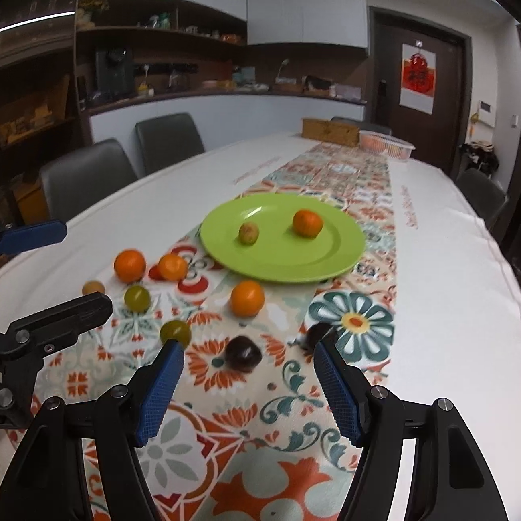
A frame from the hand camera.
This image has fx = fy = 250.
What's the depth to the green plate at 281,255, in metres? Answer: 0.298 m.
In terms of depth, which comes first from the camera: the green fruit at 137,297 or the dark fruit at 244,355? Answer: The dark fruit.
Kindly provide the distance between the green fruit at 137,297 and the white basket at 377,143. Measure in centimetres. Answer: 105.2 cm.
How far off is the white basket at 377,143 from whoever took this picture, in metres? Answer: 0.824 m.
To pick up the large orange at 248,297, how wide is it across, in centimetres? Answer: 3.1 cm.
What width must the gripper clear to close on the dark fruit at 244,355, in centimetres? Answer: 2.8 cm.
